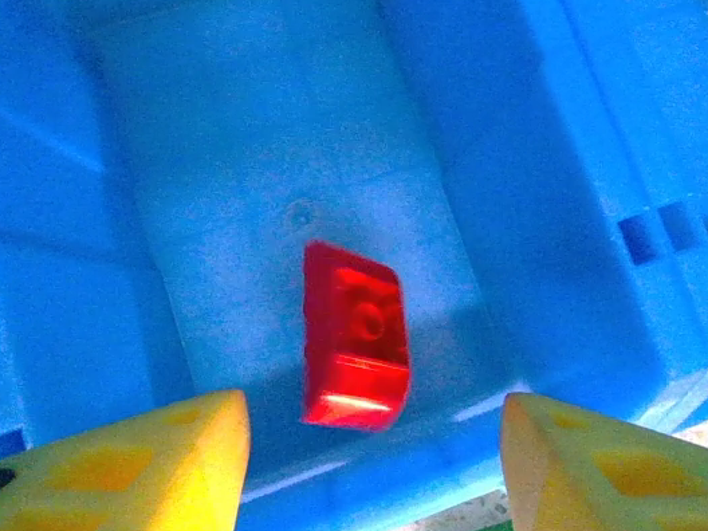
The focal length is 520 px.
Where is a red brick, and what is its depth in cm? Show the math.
Location: (356, 337)
Edge pixels: (357, 254), (357, 428)
Span in the image = 428 − 254 = 174 px
Physical span ≈ 6.0 cm
Distance from the camera = focal length × physical span / span in the image = 520 × 6.0 / 174 = 17.9 cm
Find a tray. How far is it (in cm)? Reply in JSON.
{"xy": [567, 174], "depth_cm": 13.0}
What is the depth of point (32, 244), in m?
0.128
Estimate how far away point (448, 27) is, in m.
0.175
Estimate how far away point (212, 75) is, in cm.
22.8
